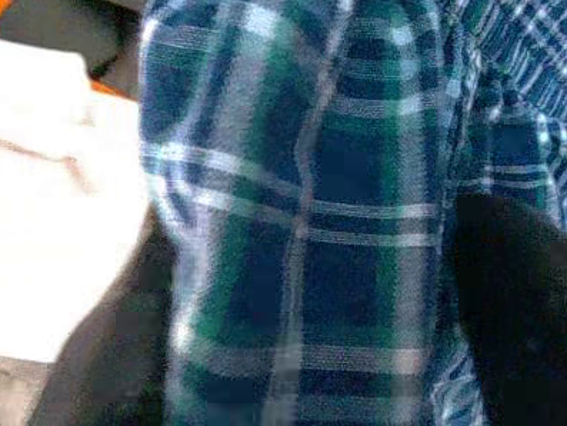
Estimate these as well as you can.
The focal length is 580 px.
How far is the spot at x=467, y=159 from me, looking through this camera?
10.0 cm.
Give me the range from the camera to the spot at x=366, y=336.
6.8 cm.
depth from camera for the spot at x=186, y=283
6.3 cm.
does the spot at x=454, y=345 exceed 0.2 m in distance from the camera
Nope.
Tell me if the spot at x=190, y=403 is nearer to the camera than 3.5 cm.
Nope.
